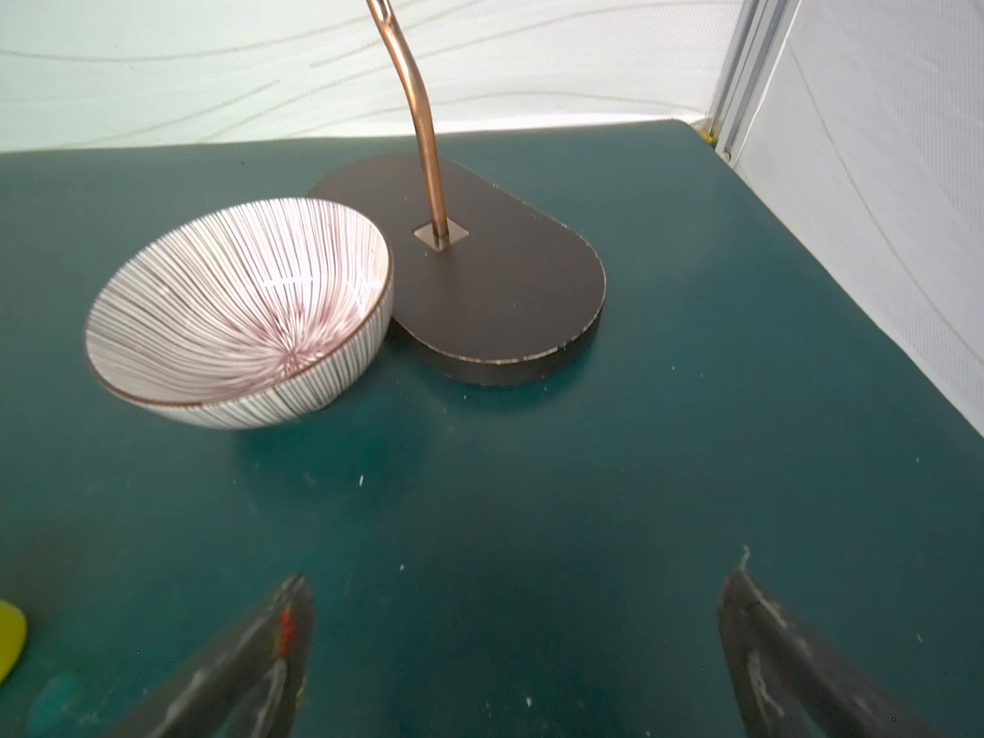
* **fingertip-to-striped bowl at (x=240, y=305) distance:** 19.6 centimetres
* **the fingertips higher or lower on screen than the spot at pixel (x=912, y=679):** higher
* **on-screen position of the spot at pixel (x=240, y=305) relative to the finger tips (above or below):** above
